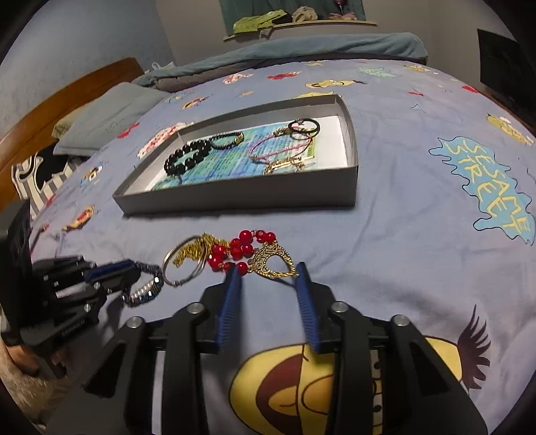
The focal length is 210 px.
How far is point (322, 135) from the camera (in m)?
0.23
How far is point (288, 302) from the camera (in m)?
0.11
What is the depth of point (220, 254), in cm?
14.4
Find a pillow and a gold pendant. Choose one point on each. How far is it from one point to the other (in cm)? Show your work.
Pillow: at (107, 116), depth ≈ 70.9 cm
Gold pendant: at (257, 263), depth ≈ 13.4 cm
Difference across the image ≈ 96.0 cm
Depth difference = 70.9 - 13.4 = 57.5 cm
Straight-line distance = sqrt(difference across the image^2 + depth difference^2) = sqrt(96.0^2 + 57.5^2) = 111.9 cm
